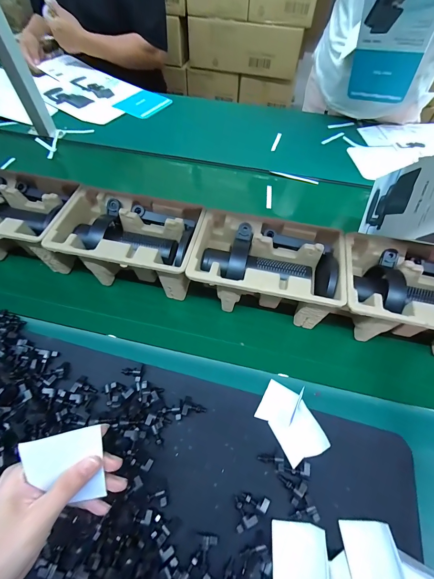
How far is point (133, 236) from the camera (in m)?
0.417
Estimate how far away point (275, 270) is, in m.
0.394
